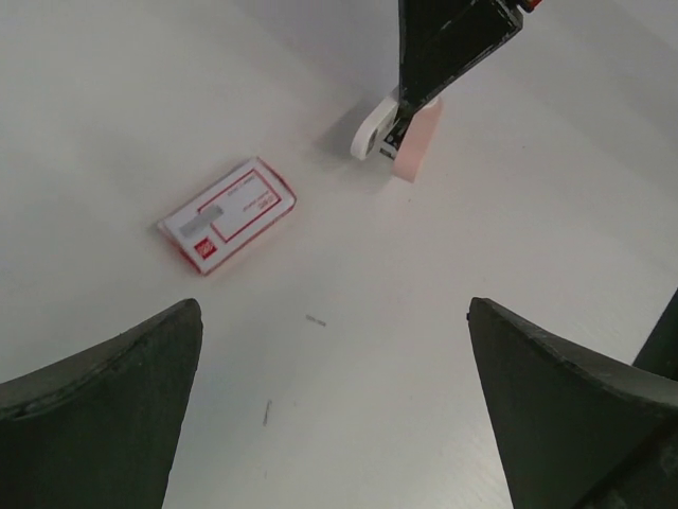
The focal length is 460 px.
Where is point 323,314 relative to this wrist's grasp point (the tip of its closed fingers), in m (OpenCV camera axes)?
(-0.008, 0.016, 0.115)

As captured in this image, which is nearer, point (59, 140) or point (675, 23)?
point (59, 140)

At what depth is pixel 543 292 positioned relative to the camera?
0.944ft

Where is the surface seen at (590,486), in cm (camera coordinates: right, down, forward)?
(4.4, 4.0, 7.8)

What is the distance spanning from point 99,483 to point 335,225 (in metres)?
0.214

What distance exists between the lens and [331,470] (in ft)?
0.768

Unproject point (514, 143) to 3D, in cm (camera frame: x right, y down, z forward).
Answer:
(12.6, -8.0, 32.8)

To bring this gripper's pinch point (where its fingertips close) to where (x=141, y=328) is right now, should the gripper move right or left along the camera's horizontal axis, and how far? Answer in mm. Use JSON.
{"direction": "left", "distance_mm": 50}

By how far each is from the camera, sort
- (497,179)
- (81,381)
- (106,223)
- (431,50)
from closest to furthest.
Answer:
1. (81,381)
2. (431,50)
3. (106,223)
4. (497,179)

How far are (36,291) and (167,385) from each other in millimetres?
176

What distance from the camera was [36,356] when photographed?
0.236m

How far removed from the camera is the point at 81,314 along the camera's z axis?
0.247 metres

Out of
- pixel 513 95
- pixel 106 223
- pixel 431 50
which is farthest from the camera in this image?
pixel 513 95

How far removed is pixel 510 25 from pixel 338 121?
132 millimetres

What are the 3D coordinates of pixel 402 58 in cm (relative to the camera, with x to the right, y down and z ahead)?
(3.5, -10.8, 25.2)

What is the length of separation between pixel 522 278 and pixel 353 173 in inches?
5.04

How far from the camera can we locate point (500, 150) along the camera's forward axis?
1.064ft

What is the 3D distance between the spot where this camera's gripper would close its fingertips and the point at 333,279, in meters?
0.123

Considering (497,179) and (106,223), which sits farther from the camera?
(497,179)

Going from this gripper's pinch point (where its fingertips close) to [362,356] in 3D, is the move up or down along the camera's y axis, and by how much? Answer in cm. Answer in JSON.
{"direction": "down", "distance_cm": 3.9}

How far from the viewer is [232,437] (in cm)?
23.4

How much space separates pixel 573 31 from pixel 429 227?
0.775ft

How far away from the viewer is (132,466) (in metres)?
0.100

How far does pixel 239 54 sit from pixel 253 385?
22.9 centimetres

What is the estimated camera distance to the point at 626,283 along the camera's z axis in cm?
29.8

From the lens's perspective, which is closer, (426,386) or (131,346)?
(131,346)

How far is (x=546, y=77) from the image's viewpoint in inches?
14.05
